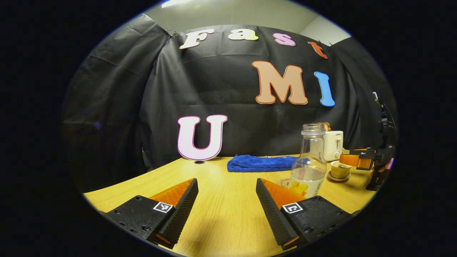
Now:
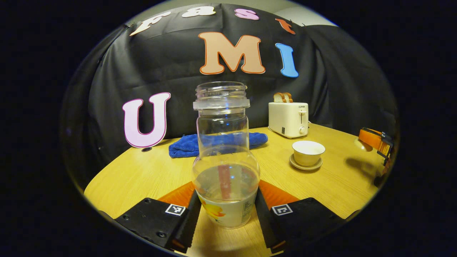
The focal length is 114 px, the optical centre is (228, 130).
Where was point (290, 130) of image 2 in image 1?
[327, 154]
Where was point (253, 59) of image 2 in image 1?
[298, 90]
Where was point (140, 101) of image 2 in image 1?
[197, 119]
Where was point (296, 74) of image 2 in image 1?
[333, 103]
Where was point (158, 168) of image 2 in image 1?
[218, 178]
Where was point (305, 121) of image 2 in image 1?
[340, 147]
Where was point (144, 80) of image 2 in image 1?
[202, 100]
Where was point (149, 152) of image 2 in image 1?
[202, 165]
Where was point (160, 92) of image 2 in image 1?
[218, 114]
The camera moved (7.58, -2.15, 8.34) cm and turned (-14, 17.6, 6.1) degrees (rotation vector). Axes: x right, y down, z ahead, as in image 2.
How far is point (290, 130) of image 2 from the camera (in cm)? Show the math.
In image 1: (327, 154)
Lens distortion: too large to triangulate
Depth by eye ≈ 39.8 cm
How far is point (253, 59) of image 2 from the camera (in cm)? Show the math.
In image 1: (298, 90)
Lens distortion: too large to triangulate
Depth by eye ≈ 47.3 cm
